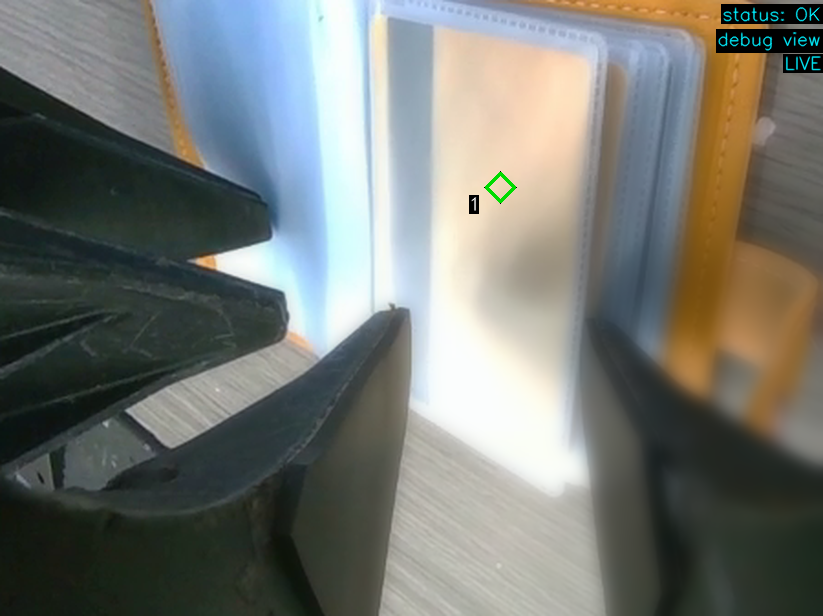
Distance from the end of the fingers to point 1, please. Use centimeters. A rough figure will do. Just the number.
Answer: 3
